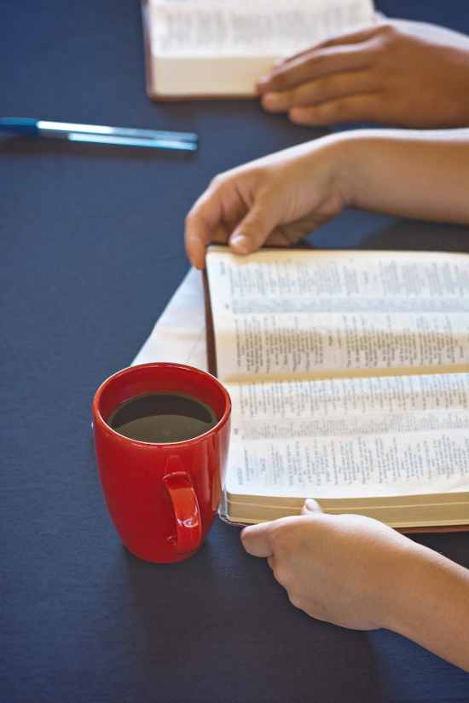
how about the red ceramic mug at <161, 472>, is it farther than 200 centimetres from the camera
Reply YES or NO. NO
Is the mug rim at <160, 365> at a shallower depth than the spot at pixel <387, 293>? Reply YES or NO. YES
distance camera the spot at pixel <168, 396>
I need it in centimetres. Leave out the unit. 80
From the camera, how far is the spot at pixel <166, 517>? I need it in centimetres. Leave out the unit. 76
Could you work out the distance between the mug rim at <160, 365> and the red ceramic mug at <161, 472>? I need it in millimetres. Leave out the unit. 85
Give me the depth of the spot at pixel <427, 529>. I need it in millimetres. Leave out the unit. 820
